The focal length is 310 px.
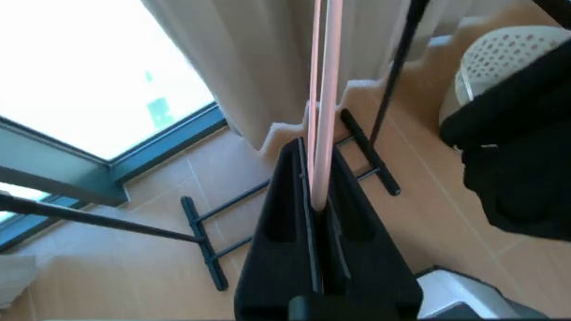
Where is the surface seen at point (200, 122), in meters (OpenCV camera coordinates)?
(-0.372, -0.169, 1.345)

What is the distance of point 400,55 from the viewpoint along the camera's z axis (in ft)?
2.115

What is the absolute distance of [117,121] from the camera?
116.5 cm

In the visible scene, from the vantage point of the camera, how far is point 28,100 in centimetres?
91.7

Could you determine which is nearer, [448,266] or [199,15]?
[199,15]

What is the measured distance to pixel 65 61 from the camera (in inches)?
34.36

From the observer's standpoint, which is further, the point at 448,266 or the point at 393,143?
the point at 393,143

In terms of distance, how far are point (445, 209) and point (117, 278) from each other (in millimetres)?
1335

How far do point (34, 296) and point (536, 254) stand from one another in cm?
196.7

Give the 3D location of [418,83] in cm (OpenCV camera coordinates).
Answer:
(58.1, -33.5, 132.8)

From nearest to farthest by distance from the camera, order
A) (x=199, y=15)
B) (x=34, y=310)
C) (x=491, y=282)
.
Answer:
1. (x=199, y=15)
2. (x=491, y=282)
3. (x=34, y=310)

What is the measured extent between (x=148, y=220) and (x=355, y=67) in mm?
1078

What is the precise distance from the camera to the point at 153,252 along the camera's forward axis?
125.9cm

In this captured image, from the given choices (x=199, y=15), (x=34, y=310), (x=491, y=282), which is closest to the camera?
(x=199, y=15)

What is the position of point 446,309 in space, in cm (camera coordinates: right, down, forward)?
(43.9, 40.5, 81.8)

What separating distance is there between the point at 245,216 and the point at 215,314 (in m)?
0.383

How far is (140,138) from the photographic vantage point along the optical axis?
131.8 cm

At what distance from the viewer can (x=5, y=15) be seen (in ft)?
2.341

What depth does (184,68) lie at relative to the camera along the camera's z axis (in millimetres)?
1107

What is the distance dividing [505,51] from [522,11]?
0.487 m

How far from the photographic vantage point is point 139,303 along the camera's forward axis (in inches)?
47.12

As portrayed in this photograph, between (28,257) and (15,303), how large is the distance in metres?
0.203
